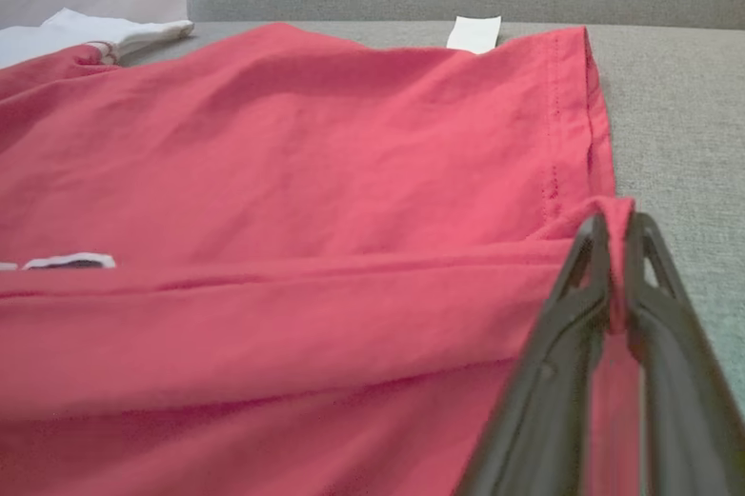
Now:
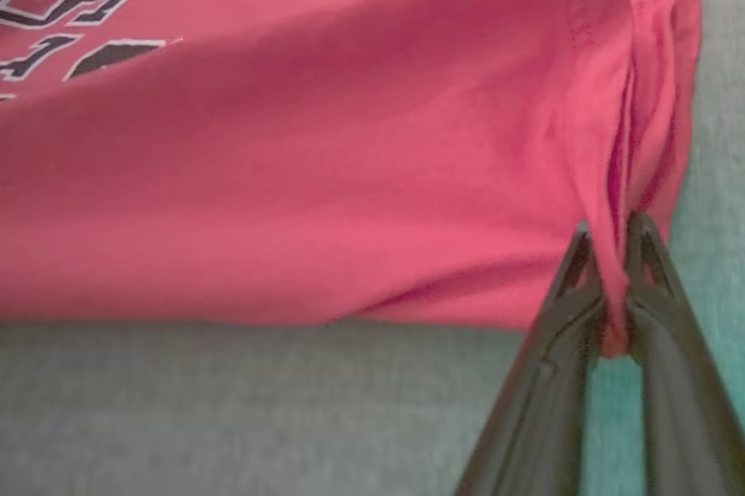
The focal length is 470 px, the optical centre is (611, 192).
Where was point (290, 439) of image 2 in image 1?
out of view
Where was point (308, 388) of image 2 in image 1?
out of view
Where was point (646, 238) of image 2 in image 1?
on the gripper
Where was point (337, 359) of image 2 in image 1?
out of view
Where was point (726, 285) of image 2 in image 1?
out of view
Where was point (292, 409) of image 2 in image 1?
out of view
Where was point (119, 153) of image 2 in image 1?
out of view
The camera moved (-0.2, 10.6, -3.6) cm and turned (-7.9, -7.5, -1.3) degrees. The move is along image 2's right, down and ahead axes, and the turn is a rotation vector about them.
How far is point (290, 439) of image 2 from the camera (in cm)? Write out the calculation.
Match in image 1: out of view, so can't triangulate
Depth by eye ≈ 10.2 cm
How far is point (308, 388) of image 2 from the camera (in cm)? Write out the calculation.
Match in image 1: out of view, so can't triangulate
Depth by eye ≈ 10.6 cm
